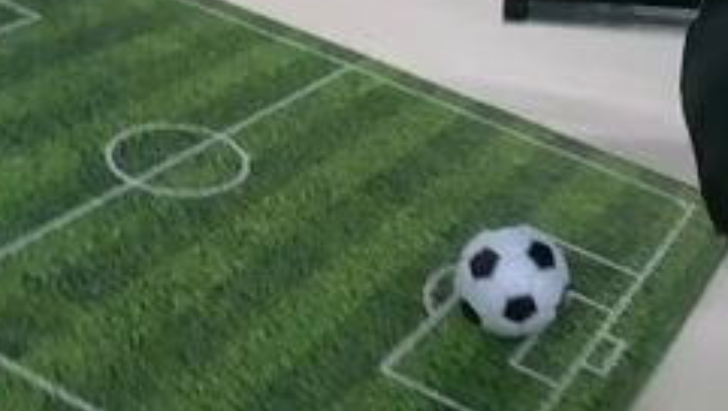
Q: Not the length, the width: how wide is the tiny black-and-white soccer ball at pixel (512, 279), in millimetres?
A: approximately 23 millimetres
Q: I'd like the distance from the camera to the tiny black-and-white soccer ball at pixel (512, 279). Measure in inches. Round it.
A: approximately 9 inches
